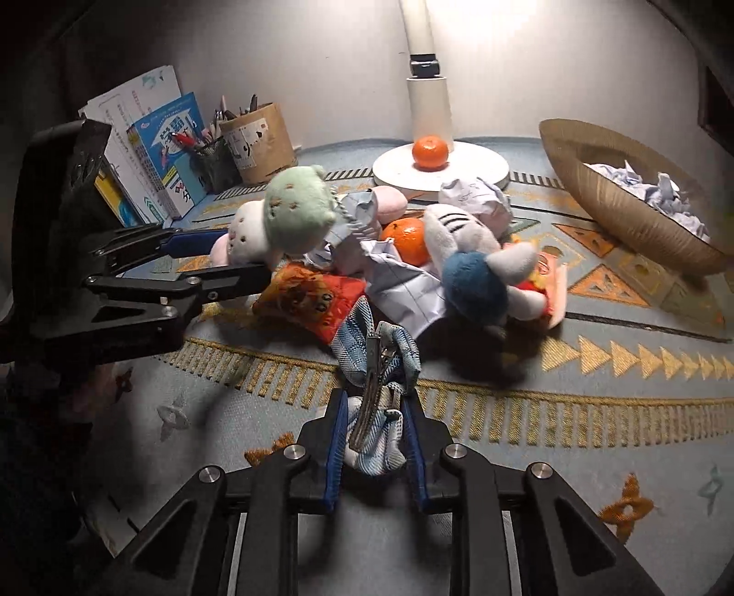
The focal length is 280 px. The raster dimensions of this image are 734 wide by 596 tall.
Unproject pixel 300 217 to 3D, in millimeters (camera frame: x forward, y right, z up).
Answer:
(127, -34, 52)

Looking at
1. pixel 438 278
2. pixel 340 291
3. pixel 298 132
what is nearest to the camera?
pixel 438 278

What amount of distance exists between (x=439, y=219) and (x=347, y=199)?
68 millimetres

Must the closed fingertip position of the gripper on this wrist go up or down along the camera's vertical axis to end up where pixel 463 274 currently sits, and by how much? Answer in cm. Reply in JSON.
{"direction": "up", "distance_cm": 5.9}

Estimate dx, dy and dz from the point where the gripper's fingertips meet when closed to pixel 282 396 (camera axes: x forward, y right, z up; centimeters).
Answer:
(3.3, -5.5, -0.6)

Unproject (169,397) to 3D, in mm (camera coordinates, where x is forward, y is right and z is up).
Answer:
(176, -158, -57)

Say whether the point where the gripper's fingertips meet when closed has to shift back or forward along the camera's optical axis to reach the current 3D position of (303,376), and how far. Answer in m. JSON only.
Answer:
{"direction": "forward", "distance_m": 0.039}

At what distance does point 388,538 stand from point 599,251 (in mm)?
266

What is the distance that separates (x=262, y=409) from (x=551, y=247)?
248mm

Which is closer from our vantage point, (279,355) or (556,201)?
(279,355)

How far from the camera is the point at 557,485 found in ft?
0.19

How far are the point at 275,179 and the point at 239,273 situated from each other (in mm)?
55

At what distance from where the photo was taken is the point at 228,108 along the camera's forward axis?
0.34 metres

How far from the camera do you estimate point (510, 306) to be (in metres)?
0.12

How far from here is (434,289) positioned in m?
0.15

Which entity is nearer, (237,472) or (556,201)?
(237,472)

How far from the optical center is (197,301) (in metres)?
0.12

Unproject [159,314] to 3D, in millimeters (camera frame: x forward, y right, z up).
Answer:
(92, -86, 5)

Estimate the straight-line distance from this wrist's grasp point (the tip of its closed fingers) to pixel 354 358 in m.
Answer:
0.03

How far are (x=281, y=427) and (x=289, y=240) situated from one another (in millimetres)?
104

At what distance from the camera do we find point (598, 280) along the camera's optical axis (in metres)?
0.17

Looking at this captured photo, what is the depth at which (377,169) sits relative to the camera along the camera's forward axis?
0.28 m

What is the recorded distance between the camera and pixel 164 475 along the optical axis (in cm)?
13.8

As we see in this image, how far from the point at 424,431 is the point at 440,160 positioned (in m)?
0.27

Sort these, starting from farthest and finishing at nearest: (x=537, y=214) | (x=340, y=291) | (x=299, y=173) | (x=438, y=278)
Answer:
1. (x=537, y=214)
2. (x=340, y=291)
3. (x=438, y=278)
4. (x=299, y=173)

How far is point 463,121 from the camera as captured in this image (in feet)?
0.99

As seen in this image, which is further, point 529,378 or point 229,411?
point 229,411
